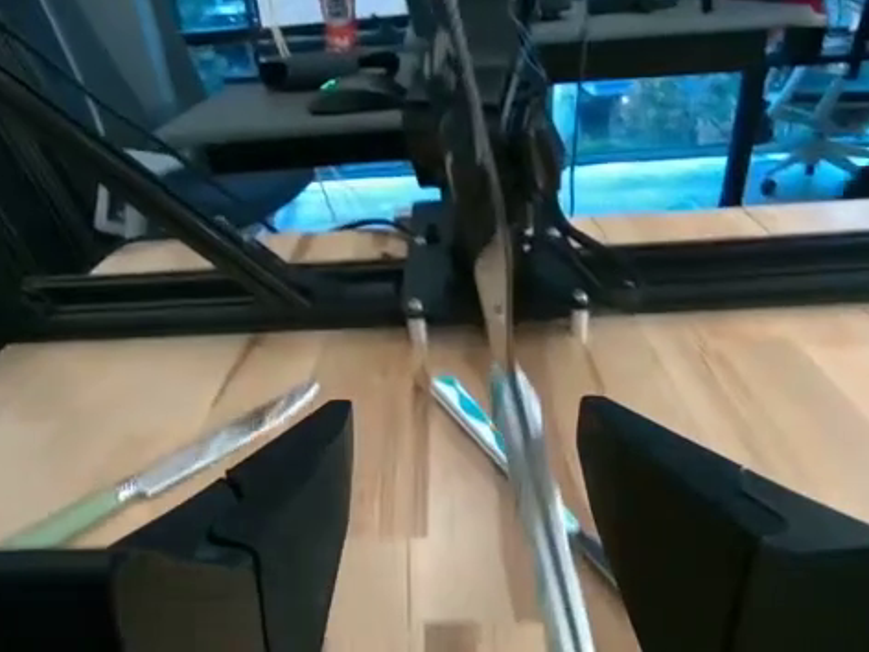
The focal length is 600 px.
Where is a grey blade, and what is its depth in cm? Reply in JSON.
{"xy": [190, 459], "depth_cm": 31.4}
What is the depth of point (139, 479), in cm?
30.3
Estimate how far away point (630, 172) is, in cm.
315.4
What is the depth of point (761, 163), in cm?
293.7
